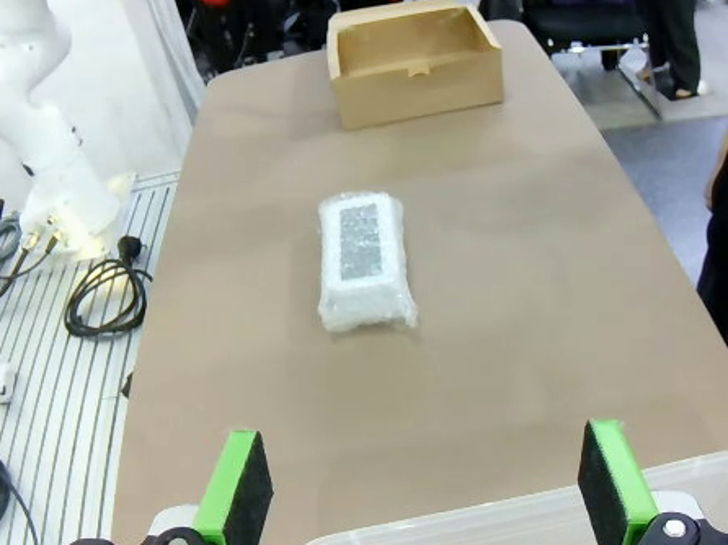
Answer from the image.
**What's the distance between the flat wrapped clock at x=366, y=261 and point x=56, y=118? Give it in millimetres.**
643 mm.

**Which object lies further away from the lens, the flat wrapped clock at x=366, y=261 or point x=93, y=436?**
Point x=93, y=436.

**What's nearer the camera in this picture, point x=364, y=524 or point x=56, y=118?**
Point x=364, y=524.

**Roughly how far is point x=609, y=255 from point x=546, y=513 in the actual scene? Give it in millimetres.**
340 mm.

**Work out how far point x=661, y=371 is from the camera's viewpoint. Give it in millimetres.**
489 mm.

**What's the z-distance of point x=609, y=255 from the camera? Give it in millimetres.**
596 mm.

